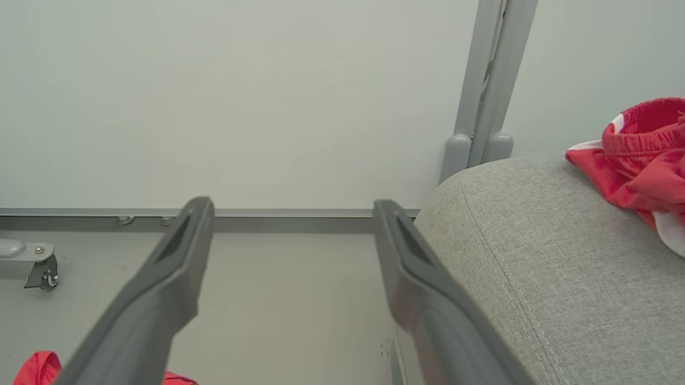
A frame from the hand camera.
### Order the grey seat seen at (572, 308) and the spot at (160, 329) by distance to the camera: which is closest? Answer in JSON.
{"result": "spot at (160, 329)"}

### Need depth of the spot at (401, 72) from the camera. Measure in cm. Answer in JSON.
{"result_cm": 65.2}

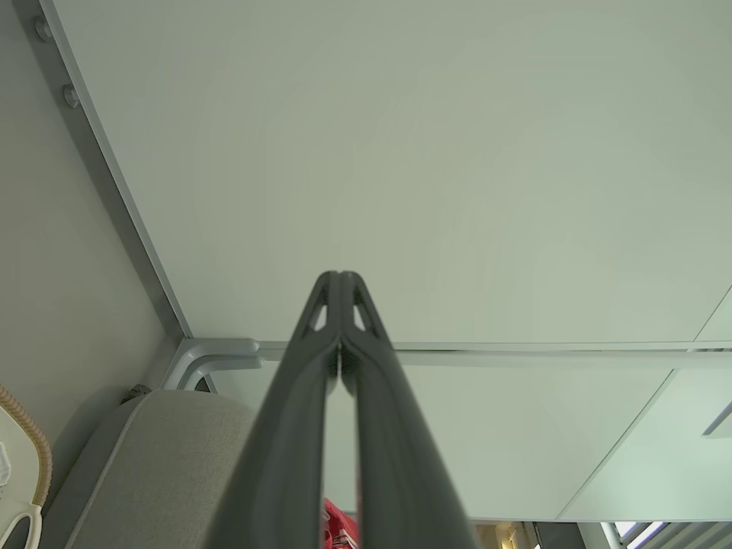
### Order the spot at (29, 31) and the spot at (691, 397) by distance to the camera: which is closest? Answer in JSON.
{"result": "spot at (29, 31)"}

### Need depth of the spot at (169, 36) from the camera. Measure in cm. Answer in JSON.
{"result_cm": 50.1}

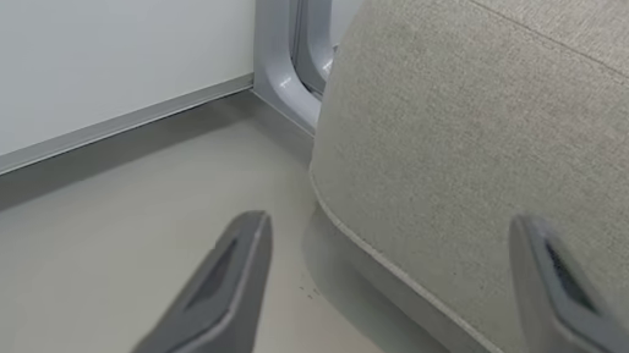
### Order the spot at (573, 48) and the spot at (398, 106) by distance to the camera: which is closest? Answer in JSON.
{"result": "spot at (573, 48)"}

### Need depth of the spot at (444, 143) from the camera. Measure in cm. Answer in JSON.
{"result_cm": 39.5}

